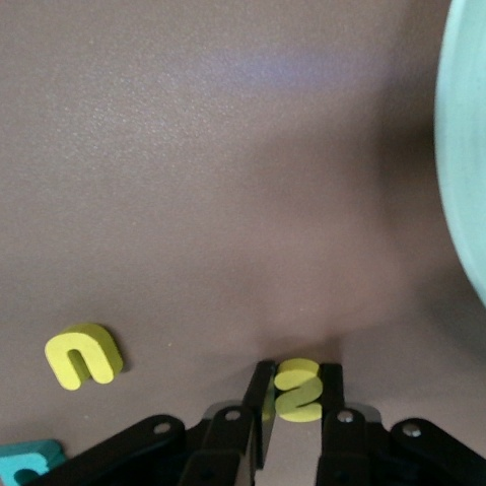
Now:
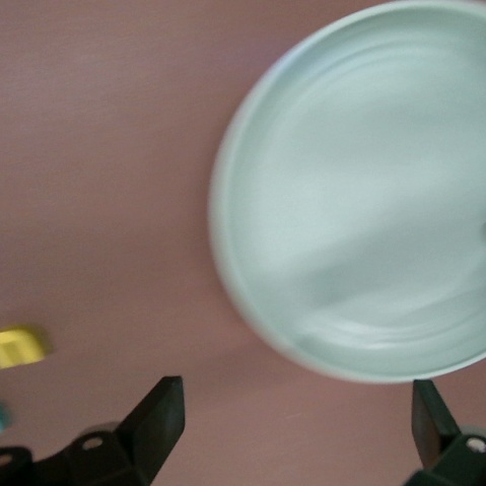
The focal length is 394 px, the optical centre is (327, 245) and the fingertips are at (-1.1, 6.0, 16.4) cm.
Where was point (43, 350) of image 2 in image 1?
[120, 365]
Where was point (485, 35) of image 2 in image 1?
out of view
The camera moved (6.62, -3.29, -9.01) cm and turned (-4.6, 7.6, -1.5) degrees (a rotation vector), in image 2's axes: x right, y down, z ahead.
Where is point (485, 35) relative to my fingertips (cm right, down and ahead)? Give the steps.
In image 1: out of view, so can't triangulate
Depth ≈ 17.6 cm
Right of the camera ≈ 7.2 cm
Down from the camera ≈ -9.5 cm
From the fingertips = (right, down, depth) - fingertips = (7.2, -9.5, 17.6) - (-1.1, 6.0, 16.4) = (8.3, -15.5, 1.2) cm
If I closed now, would that point be between the fingertips? no
